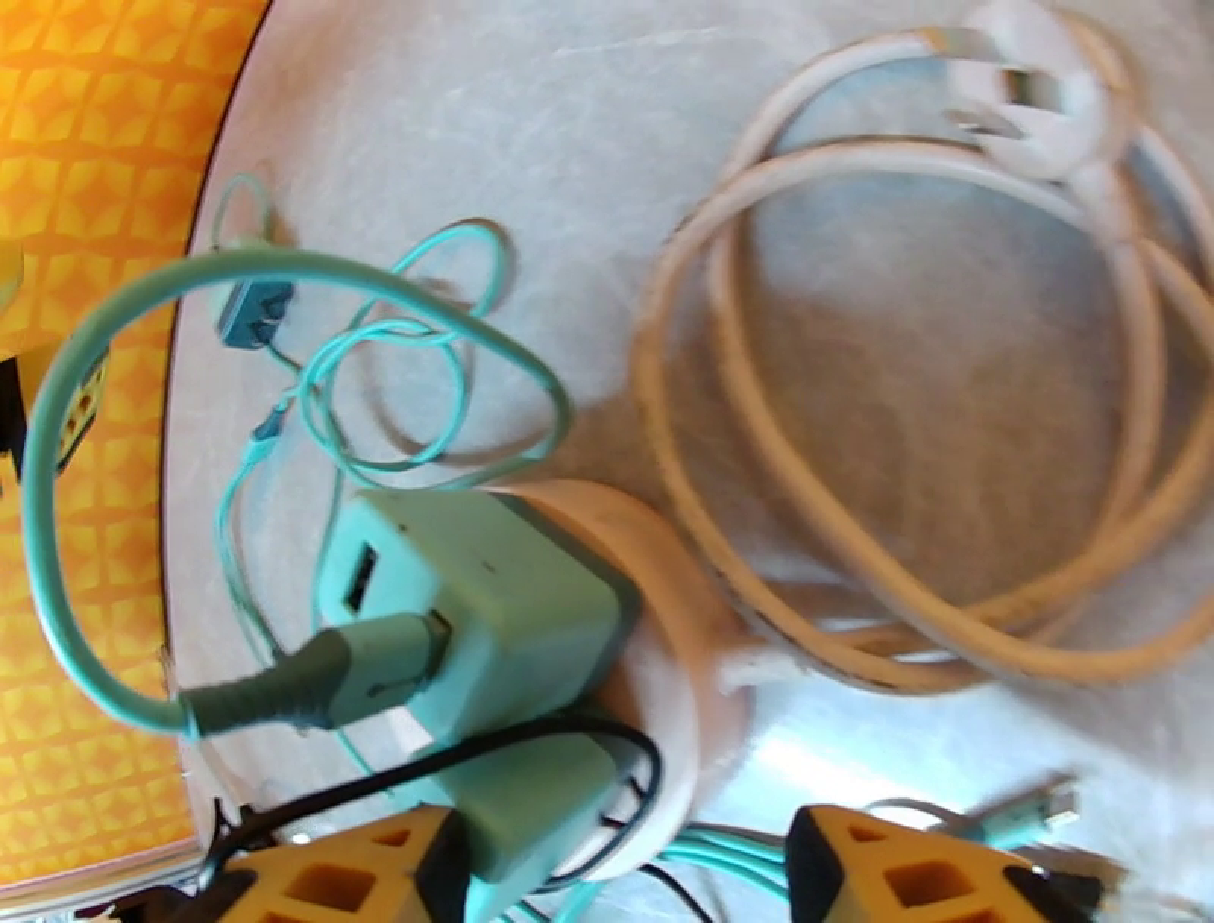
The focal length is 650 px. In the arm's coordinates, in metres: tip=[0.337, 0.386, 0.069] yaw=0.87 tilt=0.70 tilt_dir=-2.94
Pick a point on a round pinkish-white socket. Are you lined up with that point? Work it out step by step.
Round pinkish-white socket: at (674, 636)
Spot straight below the gripper: (781, 696)
Error right in the image ≈ -0.009 m
Error up in the image ≈ 0.023 m
Image right, in the arm's axes = (cos(yaw), sin(yaw)) = (cos(0.87), sin(0.87)) = (0.645, 0.764)
Image up, in the arm's axes = (-sin(yaw), cos(yaw)) = (-0.764, 0.645)
Move = error right * image right + error up * image up = -0.009 * (0.645, 0.764) + 0.023 * (-0.764, 0.645) = (-0.023, 0.008) m
Goal = tip + move = (0.337, 0.386) + (-0.023, 0.008) = (0.314, 0.394) m
Distance to move = sqrt((-0.023)^2 + 0.008^2) = 0.024 m
Lined up (within 0.02 m)? 0.024 >= 0.02, so no
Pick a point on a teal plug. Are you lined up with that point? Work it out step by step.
Teal plug: at (486, 607)
Spot straight below the gripper: (781, 696)
Error right in the image ≈ -0.018 m
Error up in the image ≈ 0.034 m
Image right, in the arm's axes = (cos(yaw), sin(yaw)) = (cos(0.87), sin(0.87)) = (0.645, 0.764)
Image up, in the arm's axes = (-sin(yaw), cos(yaw)) = (-0.764, 0.645)
Move = error right * image right + error up * image up = -0.018 * (0.645, 0.764) + 0.034 * (-0.764, 0.645) = (-0.038, 0.008) m
Goal = tip + move = (0.337, 0.386) + (-0.038, 0.008) = (0.299, 0.394) m
Distance to move = sqrt((-0.038)^2 + 0.008^2) = 0.039 m
Lined up (within 0.02 m)? 0.039 >= 0.02, so no
